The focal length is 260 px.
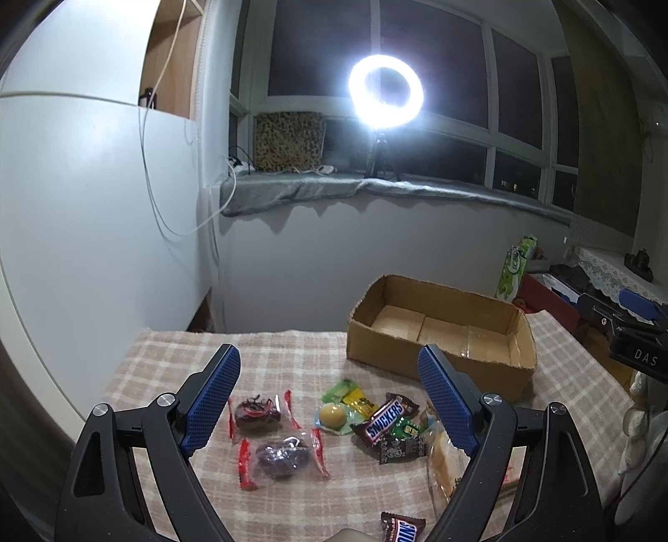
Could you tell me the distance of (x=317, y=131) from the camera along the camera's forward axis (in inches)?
47.34

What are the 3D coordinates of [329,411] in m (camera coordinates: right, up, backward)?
(0.000, -0.139, -0.242)

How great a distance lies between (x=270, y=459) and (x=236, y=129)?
142.9cm

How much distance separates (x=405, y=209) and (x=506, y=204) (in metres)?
0.435

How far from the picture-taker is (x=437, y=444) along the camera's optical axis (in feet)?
0.669

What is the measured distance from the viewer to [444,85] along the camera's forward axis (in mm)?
1187

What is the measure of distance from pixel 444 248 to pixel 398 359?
2.074 feet

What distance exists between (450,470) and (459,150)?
5.706 feet

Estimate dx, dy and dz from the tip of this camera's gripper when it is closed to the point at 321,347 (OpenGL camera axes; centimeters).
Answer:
(-1.1, -6.6, -22.9)

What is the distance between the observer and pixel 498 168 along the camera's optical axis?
4.721 feet

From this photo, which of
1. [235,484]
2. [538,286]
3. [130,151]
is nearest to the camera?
[235,484]

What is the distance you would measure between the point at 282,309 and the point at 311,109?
3.510ft

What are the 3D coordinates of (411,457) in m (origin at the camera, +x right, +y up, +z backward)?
(0.082, -0.179, -0.200)

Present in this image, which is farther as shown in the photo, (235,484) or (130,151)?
(130,151)

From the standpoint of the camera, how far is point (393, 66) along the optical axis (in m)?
0.627

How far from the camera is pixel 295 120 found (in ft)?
3.822

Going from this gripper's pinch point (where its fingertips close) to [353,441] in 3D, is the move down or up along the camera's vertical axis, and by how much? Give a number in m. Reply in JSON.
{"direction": "down", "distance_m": 0.133}

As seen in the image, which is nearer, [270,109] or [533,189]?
[270,109]

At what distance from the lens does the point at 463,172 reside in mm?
1443

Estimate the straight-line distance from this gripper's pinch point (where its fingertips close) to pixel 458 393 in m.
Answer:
0.072

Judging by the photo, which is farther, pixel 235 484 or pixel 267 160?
pixel 267 160

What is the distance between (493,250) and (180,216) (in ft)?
3.392

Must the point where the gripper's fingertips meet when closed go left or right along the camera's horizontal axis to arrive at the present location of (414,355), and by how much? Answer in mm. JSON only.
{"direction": "right", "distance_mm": 100}

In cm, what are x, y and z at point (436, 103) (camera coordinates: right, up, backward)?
(67.3, 109.8, -124.1)

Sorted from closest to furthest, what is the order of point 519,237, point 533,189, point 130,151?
1. point 130,151
2. point 519,237
3. point 533,189

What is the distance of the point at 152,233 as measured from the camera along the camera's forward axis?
1.342 ft

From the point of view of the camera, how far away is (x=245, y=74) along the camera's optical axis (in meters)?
1.020
